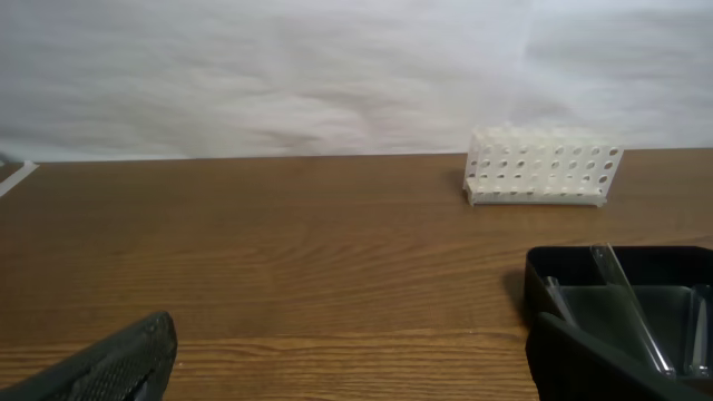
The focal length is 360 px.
Q: Suppose the photo fades out column by column, beginning on the left. Is the tube gone before the middle of the picture?
A: No.
Q: If someone looks at a mirrored copy of this photo, which side, right or left, should they search for the tray at 557,267?
A: Left.
